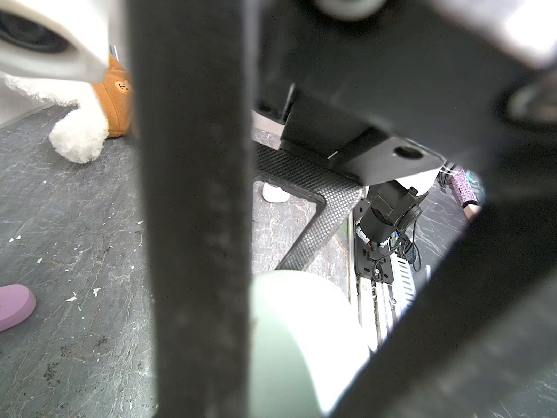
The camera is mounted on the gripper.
What's the length of the vector from point (89, 171) to point (116, 353) in centimetres? Answer in JSON. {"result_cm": 31.5}
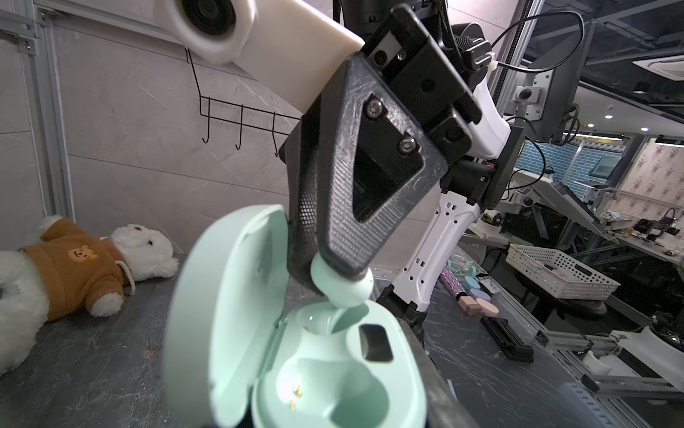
What's the length of the vector from point (90, 170) to point (412, 306) in centimetres? Answer in JSON. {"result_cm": 79.1}
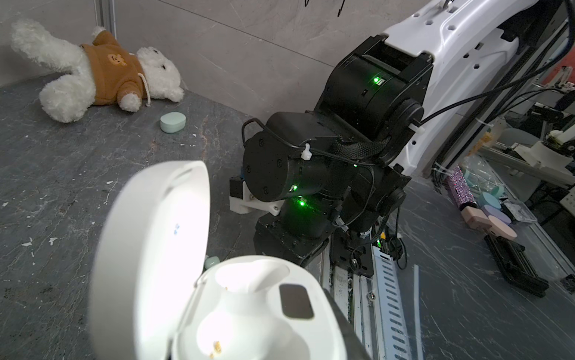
What's the length of the vector from point (3, 187) to point (437, 174) in centimetres? Answer in JSON. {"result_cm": 90.2}
